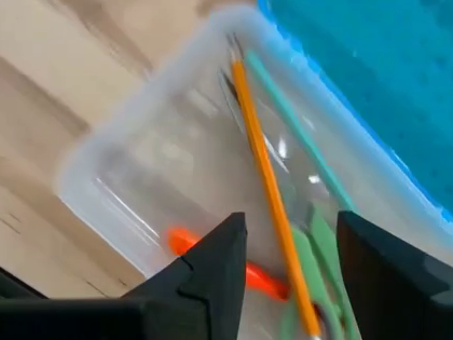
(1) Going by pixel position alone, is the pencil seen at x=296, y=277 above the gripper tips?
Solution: no
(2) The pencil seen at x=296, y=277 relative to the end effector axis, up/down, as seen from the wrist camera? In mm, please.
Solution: down by 76mm
